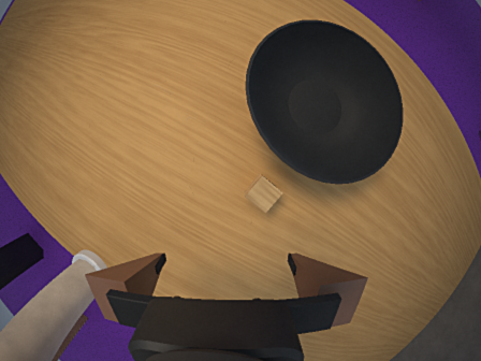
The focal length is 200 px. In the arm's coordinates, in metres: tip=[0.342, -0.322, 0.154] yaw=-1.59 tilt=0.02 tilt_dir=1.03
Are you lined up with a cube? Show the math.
Cube: pixel (262, 193)
Spot straight below the gripper: (233, 209)
Gap right in the image ≈ 0.034 m
Gap up in the image ≈ 0.028 m
Image right, in the arm's axes = (cos(yaw), sin(yaw)) = (cos(-1.59), sin(-1.59)) = (-0.019, -1.000)
Image up, in the arm's axes = (-sin(yaw), cos(yaw)) = (1.000, -0.019)
Move = gap right × image right + gap up × image up = 0.034 × (-0.019, -1.000) + 0.028 × (1.000, -0.019) = (0.027, -0.035) m
Target = tip + move = (0.342, -0.322) + (0.027, -0.035) = (0.369, -0.357) m
Distance to move = √(0.027² + (-0.035)²) = 0.044 m
Lined up (within 0.02 m)? 0.044 ≥ 0.02, so no
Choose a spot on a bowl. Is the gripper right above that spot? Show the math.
Bowl: pixel (324, 101)
Spot straight below the gripper: (233, 209)
Gap right in the image ≈ 0.118 m
Gap up in the image ≈ 0.144 m
Image right, in the arm's axes = (cos(yaw), sin(yaw)) = (cos(-1.59), sin(-1.59)) = (-0.019, -1.000)
Image up, in the arm's axes = (-sin(yaw), cos(yaw)) = (1.000, -0.019)
Move = gap right × image right + gap up × image up = 0.118 × (-0.019, -1.000) + 0.144 × (1.000, -0.019) = (0.142, -0.121) m
Target = tip + move = (0.342, -0.322) + (0.142, -0.121) = (0.484, -0.443) m
Distance to move = √(0.142² + (-0.121)²) = 0.187 m
Lined up (within 0.02 m)? 0.187 ≥ 0.02, so no
